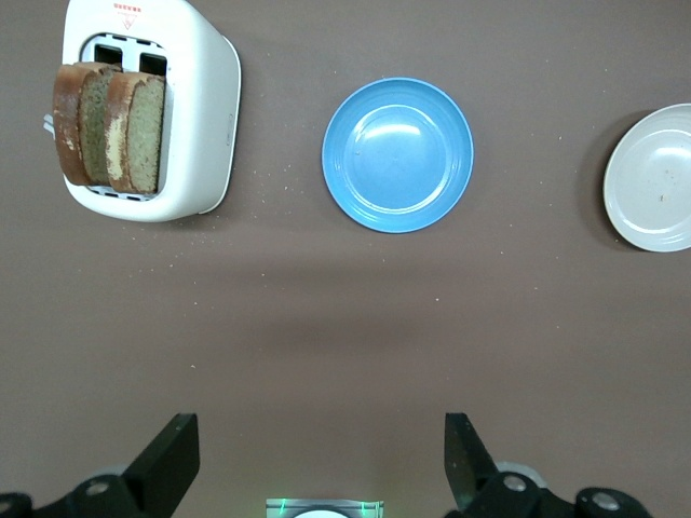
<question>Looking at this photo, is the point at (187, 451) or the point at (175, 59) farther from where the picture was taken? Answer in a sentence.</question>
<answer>The more distant is the point at (175, 59).</answer>
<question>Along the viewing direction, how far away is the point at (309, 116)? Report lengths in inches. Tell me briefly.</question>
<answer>Depth: 21.9 in.</answer>
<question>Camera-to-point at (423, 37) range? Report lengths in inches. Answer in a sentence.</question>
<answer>I'd say 21.1 in.</answer>
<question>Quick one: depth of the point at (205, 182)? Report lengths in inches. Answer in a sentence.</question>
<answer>It's 18.6 in away.</answer>
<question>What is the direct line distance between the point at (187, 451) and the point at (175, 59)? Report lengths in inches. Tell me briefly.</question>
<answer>About 14.7 in, straight-line.</answer>
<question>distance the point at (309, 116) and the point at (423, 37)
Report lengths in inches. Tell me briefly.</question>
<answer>Around 7.0 in, point to point.</answer>
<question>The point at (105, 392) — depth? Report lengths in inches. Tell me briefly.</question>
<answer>About 25.2 in.</answer>
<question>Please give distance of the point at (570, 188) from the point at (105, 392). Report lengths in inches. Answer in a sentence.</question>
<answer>I get 29.7 in.</answer>
